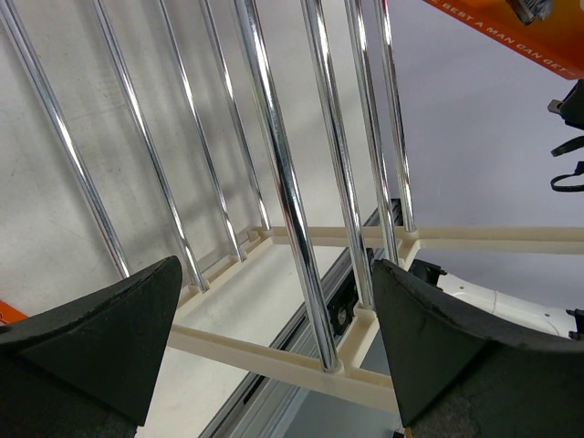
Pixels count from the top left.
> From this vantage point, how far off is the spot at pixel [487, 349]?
2.5 inches
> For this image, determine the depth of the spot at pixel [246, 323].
16.7 inches
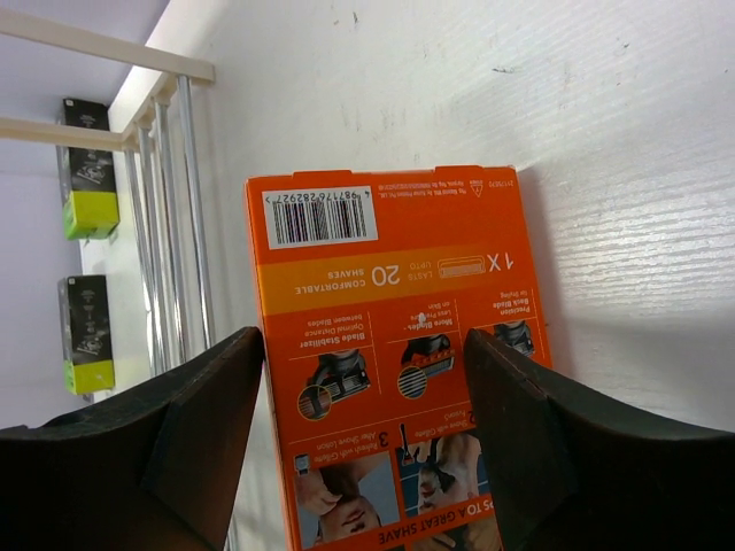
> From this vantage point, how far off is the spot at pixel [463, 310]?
6.0 inches
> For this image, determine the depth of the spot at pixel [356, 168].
9.8 inches
